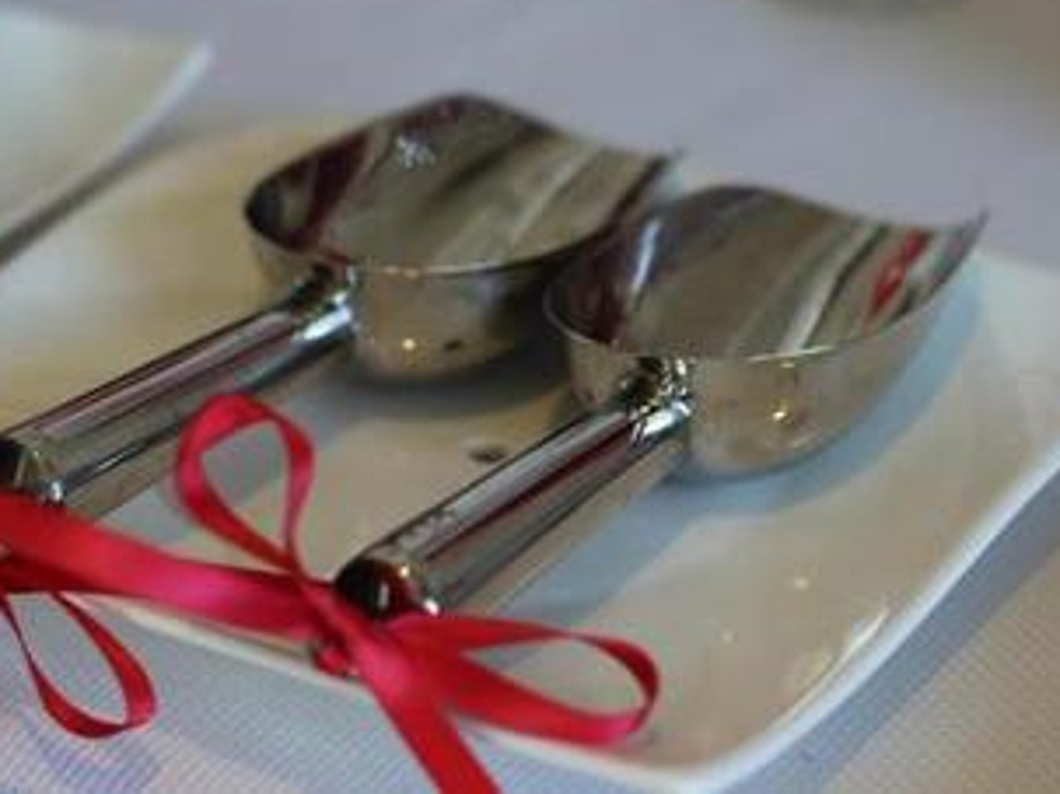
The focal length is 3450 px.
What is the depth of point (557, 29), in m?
0.78
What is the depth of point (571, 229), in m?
0.63
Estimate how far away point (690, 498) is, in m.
0.59
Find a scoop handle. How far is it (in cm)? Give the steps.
Position in the image: (159, 407)
Endpoints: (1, 487), (348, 306)
Apparent size = √((348 − 1)² + (487 − 306)²) = 391 px
True size ≈ 6.5 cm
Depth = focal length × true size / apparent size = 3450 × 6.5 / 391 = 57.4 cm
